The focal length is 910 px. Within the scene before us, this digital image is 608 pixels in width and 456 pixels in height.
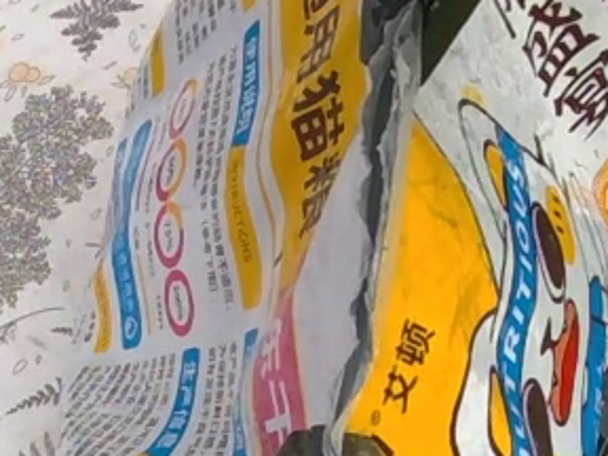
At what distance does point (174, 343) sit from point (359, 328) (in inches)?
3.83

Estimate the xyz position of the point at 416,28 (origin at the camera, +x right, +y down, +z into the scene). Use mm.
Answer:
(18, -31, 147)

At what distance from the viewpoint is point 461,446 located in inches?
6.59

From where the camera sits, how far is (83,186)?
45.5 cm

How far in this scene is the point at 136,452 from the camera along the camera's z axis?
0.223 m

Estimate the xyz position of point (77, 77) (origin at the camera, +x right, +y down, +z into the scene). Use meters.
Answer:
(-0.114, -0.075, 0.477)

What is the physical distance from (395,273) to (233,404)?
0.202ft

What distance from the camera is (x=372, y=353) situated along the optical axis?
0.149m

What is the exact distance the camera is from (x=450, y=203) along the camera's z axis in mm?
177

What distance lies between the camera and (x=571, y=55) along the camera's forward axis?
25.2 cm

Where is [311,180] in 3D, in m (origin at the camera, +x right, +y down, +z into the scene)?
(0.002, -0.009, 0.189)

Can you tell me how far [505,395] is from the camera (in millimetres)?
185

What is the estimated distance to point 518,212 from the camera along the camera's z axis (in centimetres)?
20.8

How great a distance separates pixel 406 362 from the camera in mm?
159
